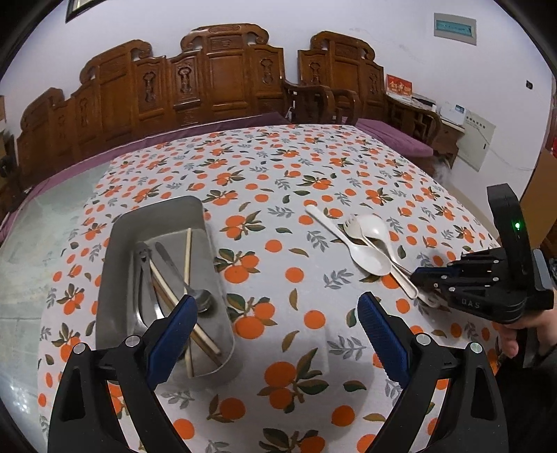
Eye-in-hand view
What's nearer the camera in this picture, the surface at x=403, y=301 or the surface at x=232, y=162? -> surface at x=403, y=301
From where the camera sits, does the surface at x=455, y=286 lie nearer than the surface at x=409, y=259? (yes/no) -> Yes
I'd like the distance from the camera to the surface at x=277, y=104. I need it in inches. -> 44.0
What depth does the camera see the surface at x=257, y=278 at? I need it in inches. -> 9.1
